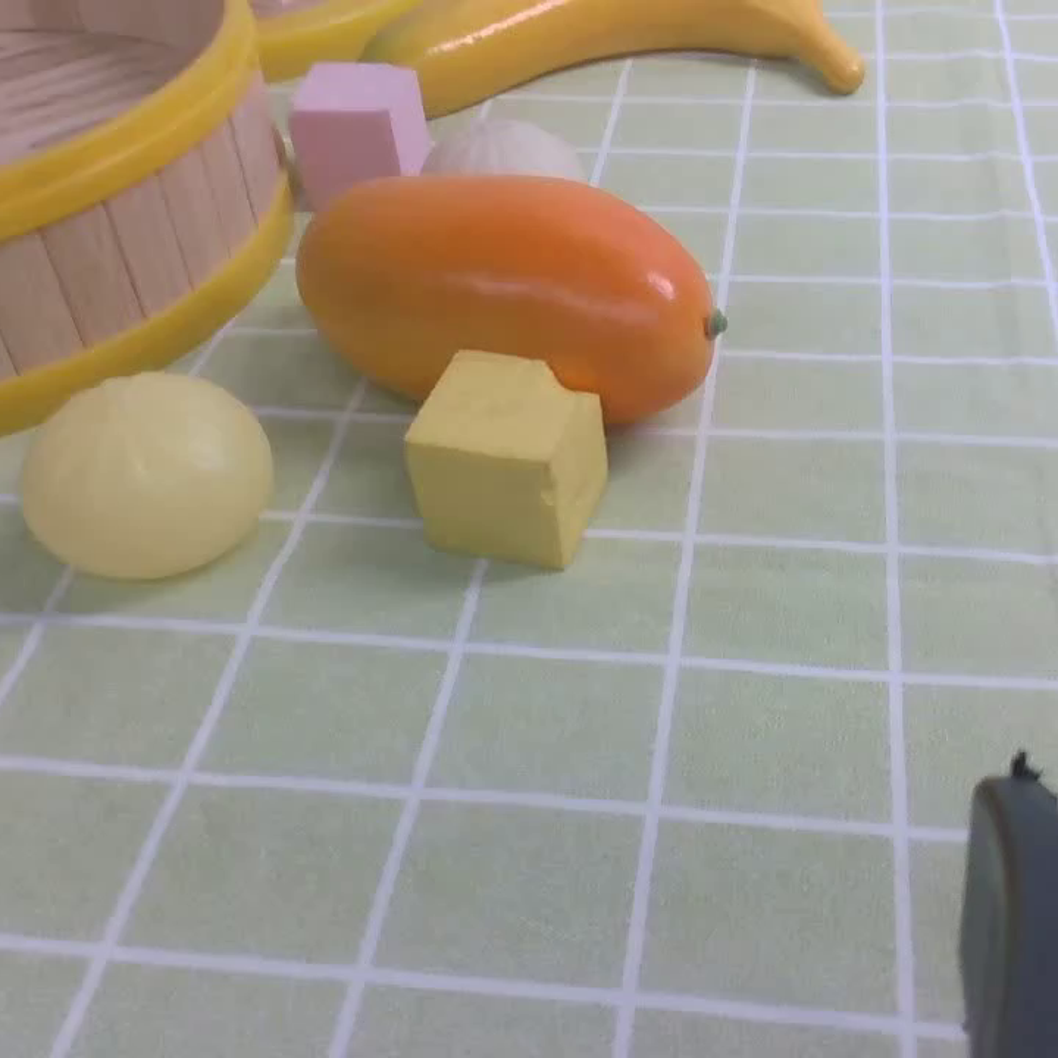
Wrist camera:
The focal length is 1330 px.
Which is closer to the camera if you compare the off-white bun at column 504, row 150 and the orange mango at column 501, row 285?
The orange mango is in front.
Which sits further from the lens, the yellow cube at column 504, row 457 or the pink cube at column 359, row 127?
Farther: the pink cube
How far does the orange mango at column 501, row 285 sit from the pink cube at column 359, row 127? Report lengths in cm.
I'd say 13.3 centimeters.
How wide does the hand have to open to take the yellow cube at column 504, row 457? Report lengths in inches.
Around 2.0 inches across.
